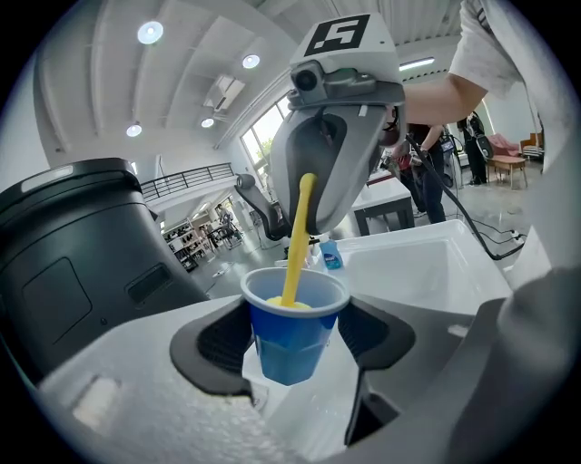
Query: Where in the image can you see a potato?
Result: I don't see any potato in this image.
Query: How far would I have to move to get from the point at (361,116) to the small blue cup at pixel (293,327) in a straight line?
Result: About 14.5 cm.
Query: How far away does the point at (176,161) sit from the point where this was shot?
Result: About 402.5 cm.
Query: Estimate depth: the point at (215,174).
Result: About 543.2 cm.
